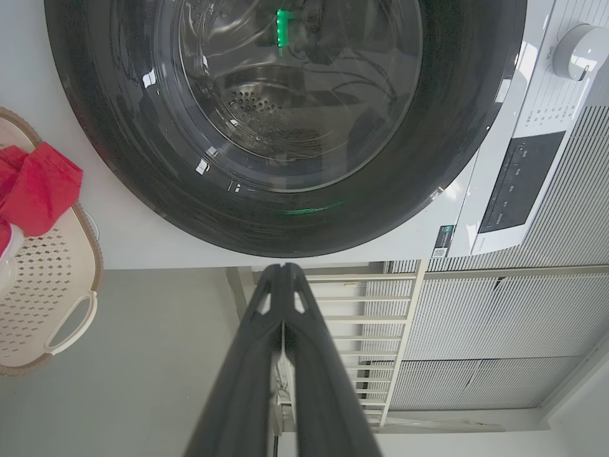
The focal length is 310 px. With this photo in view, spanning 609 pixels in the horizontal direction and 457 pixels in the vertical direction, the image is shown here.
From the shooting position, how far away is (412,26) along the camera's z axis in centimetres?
34.3

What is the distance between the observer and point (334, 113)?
1.398 ft

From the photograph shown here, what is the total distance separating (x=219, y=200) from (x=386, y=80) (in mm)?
272

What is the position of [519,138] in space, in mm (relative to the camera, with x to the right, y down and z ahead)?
(294, -123, 442)

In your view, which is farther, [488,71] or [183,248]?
[183,248]

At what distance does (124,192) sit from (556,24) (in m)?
0.592

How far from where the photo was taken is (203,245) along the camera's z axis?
49.4cm

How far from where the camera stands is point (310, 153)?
457mm

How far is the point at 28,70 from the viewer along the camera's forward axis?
346 millimetres

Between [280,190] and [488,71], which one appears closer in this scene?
[488,71]

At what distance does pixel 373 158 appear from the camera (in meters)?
0.433

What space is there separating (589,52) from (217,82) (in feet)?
1.483

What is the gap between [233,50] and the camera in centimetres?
40.0

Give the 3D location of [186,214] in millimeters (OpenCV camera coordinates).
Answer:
(-166, -19, 430)

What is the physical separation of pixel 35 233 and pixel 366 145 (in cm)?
47.0

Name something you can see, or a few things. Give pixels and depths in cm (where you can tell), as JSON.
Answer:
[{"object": "cream basket", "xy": [47, 279]}, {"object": "dial", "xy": [579, 51], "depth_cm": 37.3}]

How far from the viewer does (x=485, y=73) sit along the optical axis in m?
0.336

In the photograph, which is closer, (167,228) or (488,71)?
(488,71)
